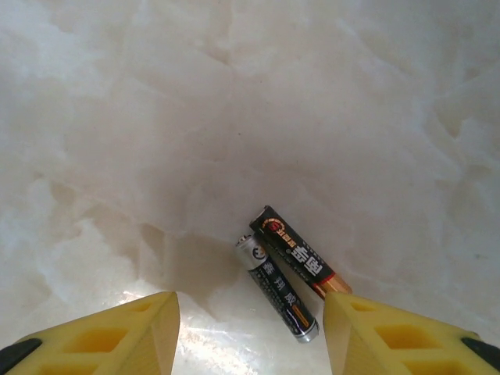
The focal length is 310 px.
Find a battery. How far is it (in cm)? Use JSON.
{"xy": [268, 276], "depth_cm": 10.5}
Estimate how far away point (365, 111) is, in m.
0.110
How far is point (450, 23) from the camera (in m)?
0.108
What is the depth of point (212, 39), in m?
0.108
